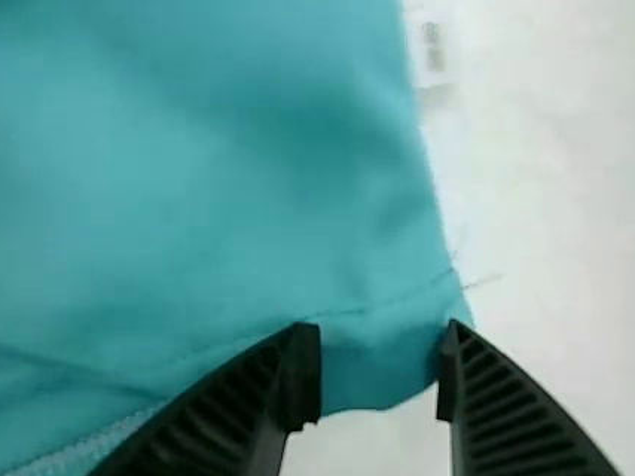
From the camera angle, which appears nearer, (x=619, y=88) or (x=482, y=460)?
(x=482, y=460)

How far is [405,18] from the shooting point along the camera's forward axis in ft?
0.437

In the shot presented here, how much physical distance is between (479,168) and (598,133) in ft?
0.084

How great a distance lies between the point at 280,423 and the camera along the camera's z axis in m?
0.118

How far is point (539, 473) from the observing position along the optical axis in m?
0.089

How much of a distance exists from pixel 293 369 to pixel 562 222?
6.9 centimetres

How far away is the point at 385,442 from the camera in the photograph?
0.166m

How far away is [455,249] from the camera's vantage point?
0.151 meters

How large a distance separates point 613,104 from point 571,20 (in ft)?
0.065

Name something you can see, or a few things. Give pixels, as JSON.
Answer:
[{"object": "teal shirt", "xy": [144, 161]}]

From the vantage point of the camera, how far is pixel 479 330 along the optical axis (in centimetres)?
15.5

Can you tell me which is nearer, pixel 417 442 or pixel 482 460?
pixel 482 460

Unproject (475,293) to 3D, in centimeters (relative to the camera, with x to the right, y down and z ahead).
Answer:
(3.6, 1.3, 15.4)

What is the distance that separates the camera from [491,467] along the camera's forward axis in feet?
0.298

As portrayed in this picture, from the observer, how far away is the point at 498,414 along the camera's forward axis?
10.1 centimetres

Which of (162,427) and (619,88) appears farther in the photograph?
(619,88)

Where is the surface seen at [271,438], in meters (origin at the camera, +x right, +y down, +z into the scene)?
(-0.007, 0.033, 0.110)

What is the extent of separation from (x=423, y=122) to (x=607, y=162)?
0.040 meters
